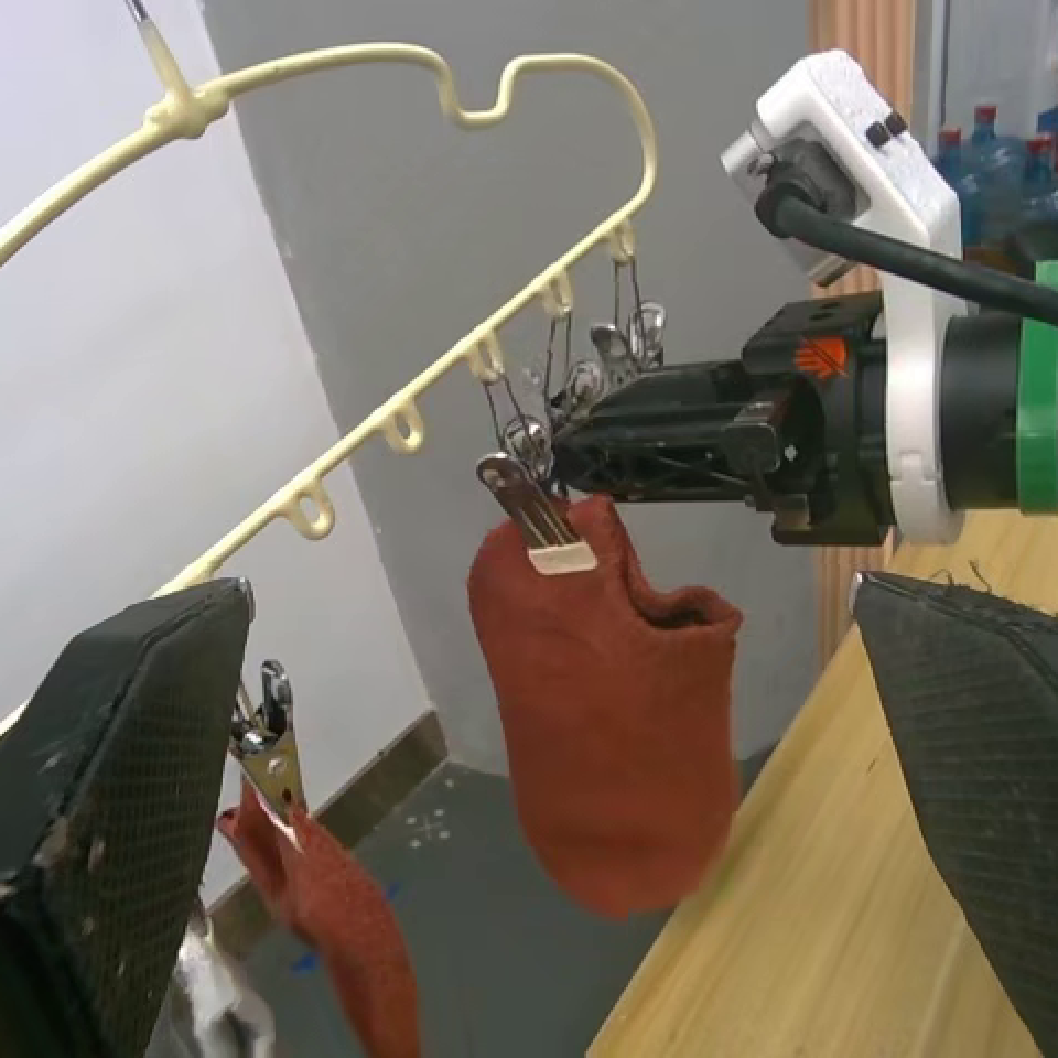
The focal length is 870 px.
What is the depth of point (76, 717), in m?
0.068
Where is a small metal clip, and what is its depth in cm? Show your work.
Pixel: (558, 552)
Endpoints: (481, 459), (574, 571)
Span in pixels = √((574 − 481)² + (571 − 459)²) = 146 px
Real span ≈ 4.0 cm
Depth = focal length × real span / span in pixels = 870 × 4.0 / 146 = 23.8 cm
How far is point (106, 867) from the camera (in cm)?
6.4
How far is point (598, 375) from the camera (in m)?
0.247
